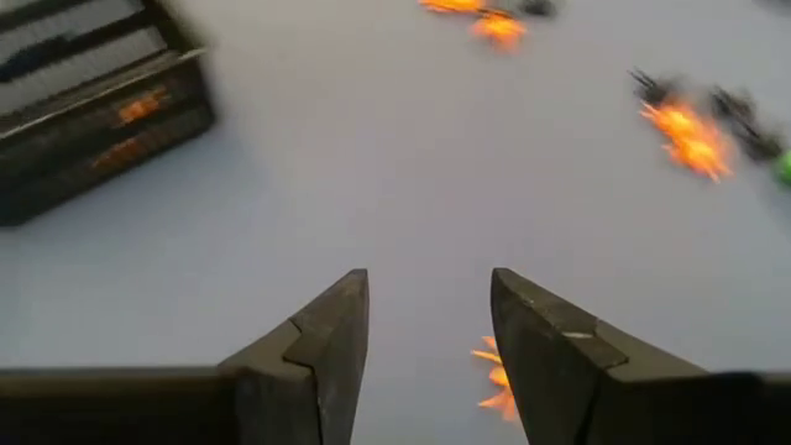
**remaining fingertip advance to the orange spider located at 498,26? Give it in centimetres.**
Roughly 21.5 centimetres.

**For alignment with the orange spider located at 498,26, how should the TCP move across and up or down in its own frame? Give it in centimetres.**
To center the orange spider located at 498,26 on the tool axis, the gripper moves 6.2 centimetres to the right and 8.5 centimetres up.

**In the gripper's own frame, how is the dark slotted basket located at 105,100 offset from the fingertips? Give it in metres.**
It's 0.146 metres to the left, 0.043 metres up and 0.099 metres forward.

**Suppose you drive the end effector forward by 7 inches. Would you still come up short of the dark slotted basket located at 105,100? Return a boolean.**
false

